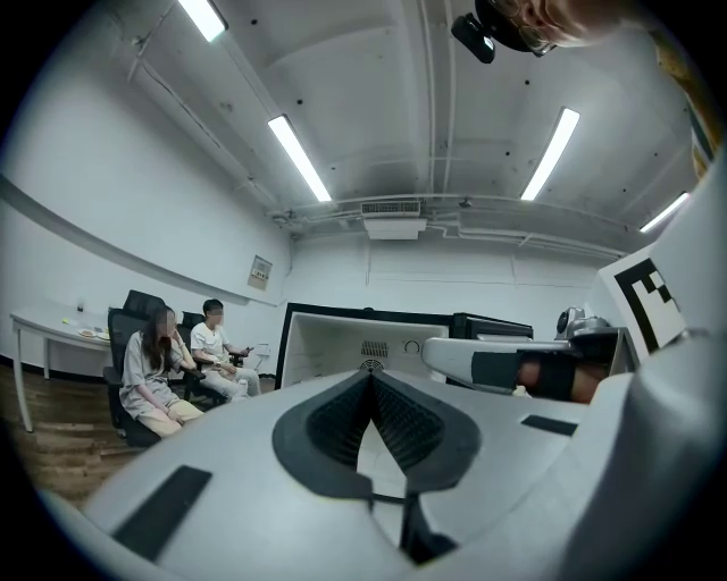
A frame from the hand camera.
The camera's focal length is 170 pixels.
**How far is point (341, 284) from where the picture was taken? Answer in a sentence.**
The camera sees point (341, 284) at a depth of 304.8 centimeters.

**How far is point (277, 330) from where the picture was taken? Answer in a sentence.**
The camera sees point (277, 330) at a depth of 314.2 centimeters.

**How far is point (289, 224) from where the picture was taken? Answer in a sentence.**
The camera sees point (289, 224) at a depth of 308.3 centimeters.

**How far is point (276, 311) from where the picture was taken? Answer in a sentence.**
The camera sees point (276, 311) at a depth of 321.2 centimeters.

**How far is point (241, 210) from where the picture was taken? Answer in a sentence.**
The camera sees point (241, 210) at a depth of 218.1 centimeters.

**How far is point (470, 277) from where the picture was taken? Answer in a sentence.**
The camera sees point (470, 277) at a depth of 254.7 centimeters.

